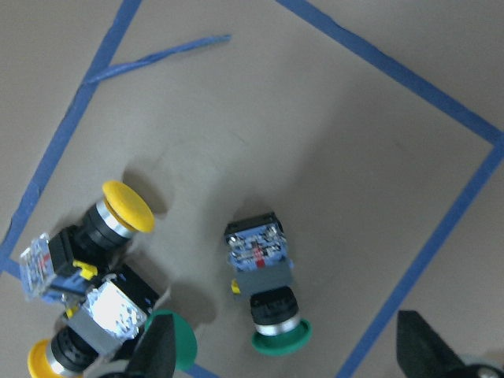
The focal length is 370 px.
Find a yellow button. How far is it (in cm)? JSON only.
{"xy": [127, 205], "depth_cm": 20.8}
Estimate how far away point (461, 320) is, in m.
0.250
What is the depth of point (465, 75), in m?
0.226
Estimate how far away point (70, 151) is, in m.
0.234
